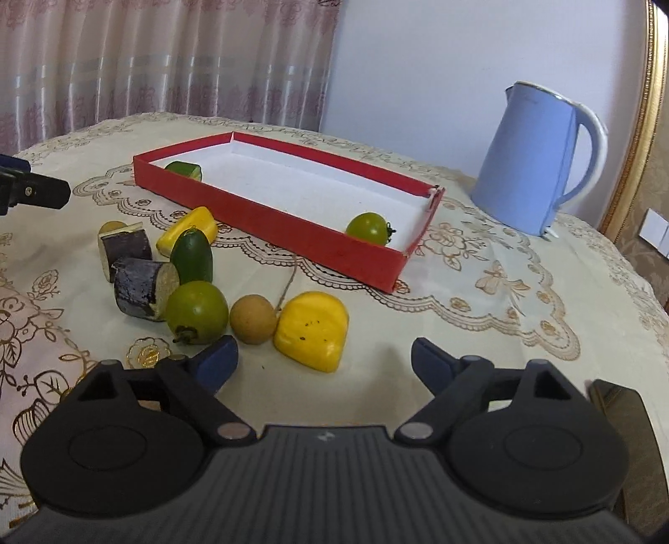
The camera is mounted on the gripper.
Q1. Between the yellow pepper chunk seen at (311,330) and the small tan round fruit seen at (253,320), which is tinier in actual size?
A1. the small tan round fruit

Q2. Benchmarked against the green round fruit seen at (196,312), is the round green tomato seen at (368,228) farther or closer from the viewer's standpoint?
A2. farther

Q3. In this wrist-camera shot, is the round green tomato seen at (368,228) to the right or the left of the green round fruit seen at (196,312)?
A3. right

